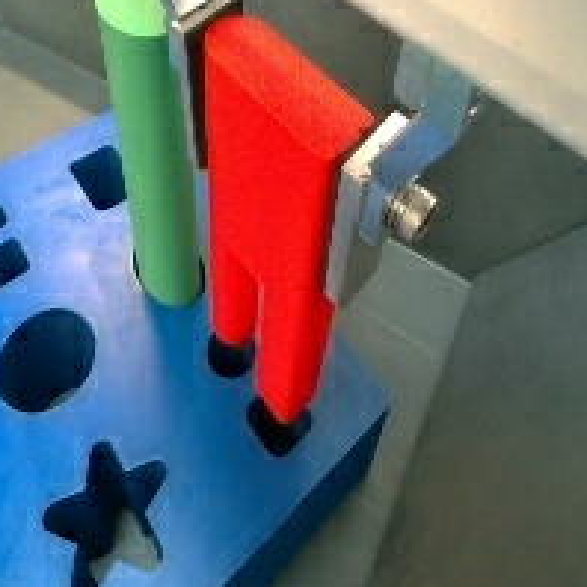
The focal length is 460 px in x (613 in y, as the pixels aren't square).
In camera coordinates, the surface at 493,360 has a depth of 24.3 centimeters.
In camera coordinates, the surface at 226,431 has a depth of 18.6 centimeters.
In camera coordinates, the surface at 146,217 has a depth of 18.8 centimeters.
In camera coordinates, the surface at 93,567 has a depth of 19.9 centimeters.
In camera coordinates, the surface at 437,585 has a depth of 18.1 centimeters.
